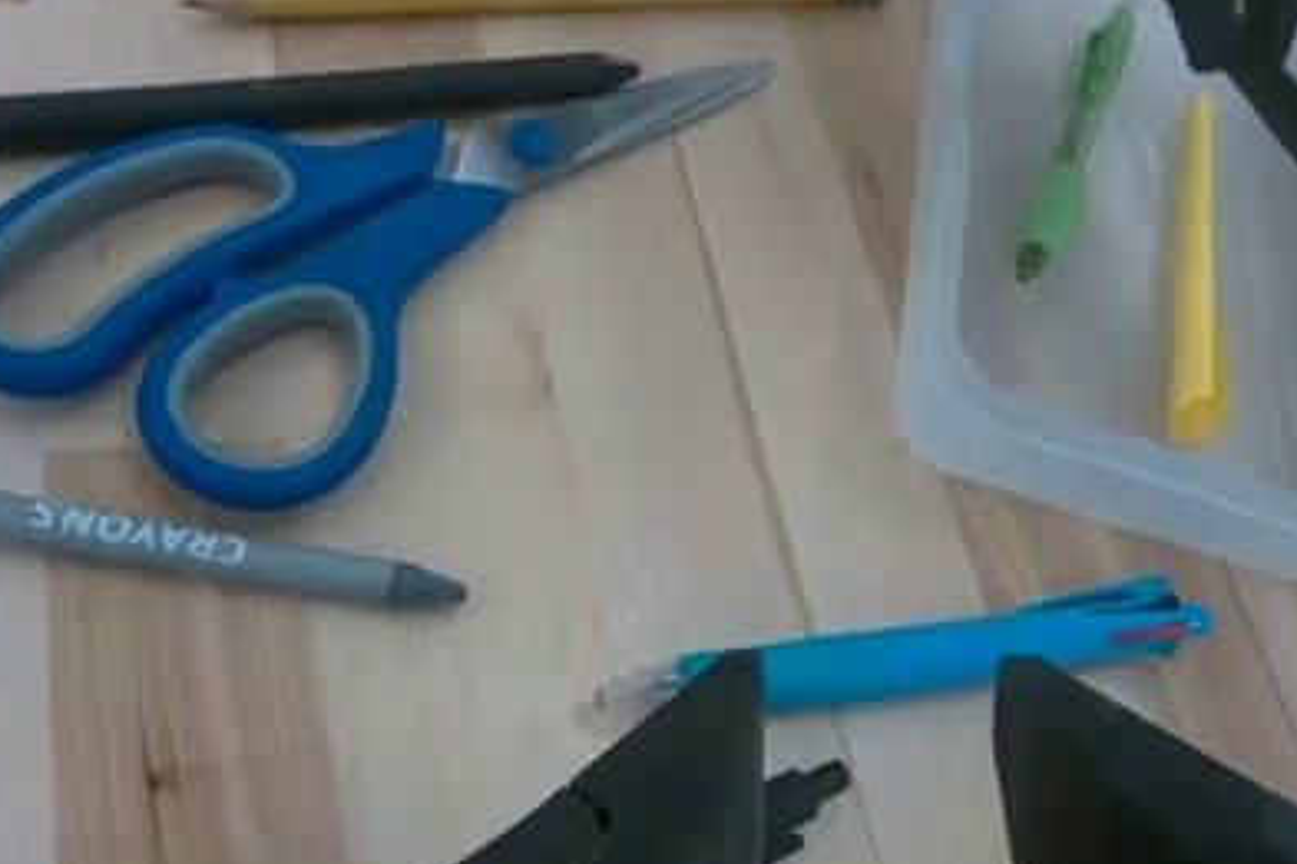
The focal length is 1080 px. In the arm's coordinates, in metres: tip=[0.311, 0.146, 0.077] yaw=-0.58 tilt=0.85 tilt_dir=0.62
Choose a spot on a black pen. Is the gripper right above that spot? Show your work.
Black pen: at (269, 100)
Spot straight below the gripper: (630, 821)
Offset right in the picture: about -0.084 m
Offset up in the picture: about 0.136 m
Picture right, in the arm's axes = (cos(yaw), sin(yaw)) = (cos(-0.58), sin(-0.58)) = (0.836, -0.548)
Picture up, in the arm's axes = (-sin(yaw), cos(yaw)) = (0.548, 0.836)
Move = offset right * picture right + offset up * picture up = -0.084 * (0.836, -0.548) + 0.136 * (0.548, 0.836) = (0.004, 0.160) m
New position = tip + move = (0.311, 0.146) + (0.004, 0.160) = (0.315, 0.306) m
Distance to move = sqrt(0.004^2 + 0.160^2) = 0.160 m
Lined up (within 0.02 m)? 0.160 >= 0.02, so no
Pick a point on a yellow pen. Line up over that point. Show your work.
Yellow pen: at (1189, 273)
Spot straight below the gripper: (630, 821)
Offset right in the picture: about 0.148 m
Offset up in the picture: about 0.154 m
Picture right, in the arm's axes = (cos(yaw), sin(yaw)) = (cos(-0.58), sin(-0.58)) = (0.836, -0.548)
Picture up, in the arm's axes = (-sin(yaw), cos(yaw)) = (0.548, 0.836)
Move = offset right * picture right + offset up * picture up = 0.148 * (0.836, -0.548) + 0.154 * (0.548, 0.836) = (0.208, 0.048) m
New position = tip + move = (0.311, 0.146) + (0.208, 0.048) = (0.519, 0.194) m
Distance to move = sqrt(0.208^2 + 0.048^2) = 0.213 m
Lined up before the move (within 0.02 m)? 0.213 >= 0.02, so no
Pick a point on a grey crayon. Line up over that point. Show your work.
Grey crayon: at (167, 537)
Spot straight below the gripper: (630, 821)
Offset right in the picture: about -0.082 m
Offset up in the picture: about 0.039 m
Picture right, in the arm's axes = (cos(yaw), sin(yaw)) = (cos(-0.58), sin(-0.58)) = (0.836, -0.548)
Picture up, in the arm's axes = (-sin(yaw), cos(yaw)) = (0.548, 0.836)
Move = offset right * picture right + offset up * picture up = -0.082 * (0.836, -0.548) + 0.039 * (0.548, 0.836) = (-0.047, 0.078) m
New position = tip + move = (0.311, 0.146) + (-0.047, 0.078) = (0.264, 0.224) m
Distance to move = sqrt((-0.047)^2 + 0.078^2) = 0.091 m
Lined up before the move (within 0.02 m)? 0.091 >= 0.02, so no
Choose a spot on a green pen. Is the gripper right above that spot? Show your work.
Green pen: at (1057, 200)
Spot straight below the gripper: (630, 821)
Offset right in the picture: about 0.107 m
Offset up in the picture: about 0.168 m
Picture right, in the arm's axes = (cos(yaw), sin(yaw)) = (cos(-0.58), sin(-0.58)) = (0.836, -0.548)
Picture up, in the arm's axes = (-sin(yaw), cos(yaw)) = (0.548, 0.836)
Move = offset right * picture right + offset up * picture up = 0.107 * (0.836, -0.548) + 0.168 * (0.548, 0.836) = (0.182, 0.082) m
New position = tip + move = (0.311, 0.146) + (0.182, 0.082) = (0.493, 0.228) m
Distance to move = sqrt(0.182^2 + 0.082^2) = 0.200 m
Lined up (within 0.02 m)? 0.200 >= 0.02, so no
